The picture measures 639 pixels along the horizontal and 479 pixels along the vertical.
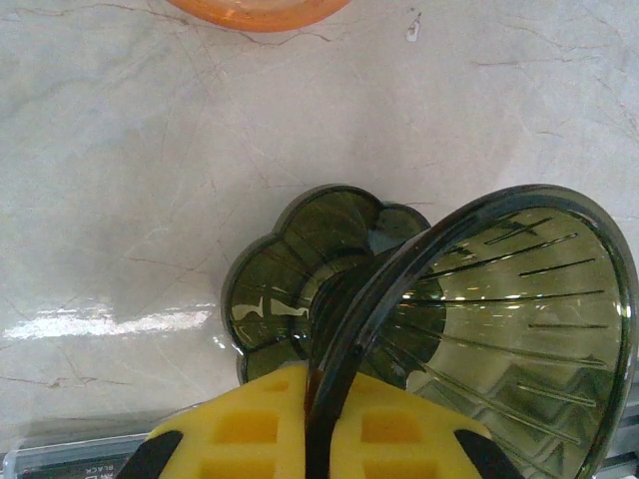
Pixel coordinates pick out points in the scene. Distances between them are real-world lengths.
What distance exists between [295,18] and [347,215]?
2.87 inches

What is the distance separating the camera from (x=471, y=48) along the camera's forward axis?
0.168 meters

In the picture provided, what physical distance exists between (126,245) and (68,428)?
7.1 cm

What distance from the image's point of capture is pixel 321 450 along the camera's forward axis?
0.216 ft

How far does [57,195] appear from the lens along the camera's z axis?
126 millimetres

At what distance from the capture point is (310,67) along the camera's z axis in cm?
14.6

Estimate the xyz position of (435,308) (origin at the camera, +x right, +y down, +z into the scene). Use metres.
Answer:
(0.045, 0.025, 0.146)

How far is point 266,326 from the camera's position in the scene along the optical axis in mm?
148

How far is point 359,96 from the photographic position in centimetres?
15.5

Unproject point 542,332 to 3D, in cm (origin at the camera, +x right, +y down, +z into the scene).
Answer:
(7.5, 3.0, 12.7)

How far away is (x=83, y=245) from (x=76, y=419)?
65 millimetres

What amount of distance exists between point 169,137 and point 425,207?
0.110m

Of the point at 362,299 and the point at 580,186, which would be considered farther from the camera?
the point at 580,186

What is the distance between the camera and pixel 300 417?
6.7cm

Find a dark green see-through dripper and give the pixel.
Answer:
(499,309)

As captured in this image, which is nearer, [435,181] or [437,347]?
[437,347]

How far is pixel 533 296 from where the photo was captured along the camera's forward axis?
0.126 metres
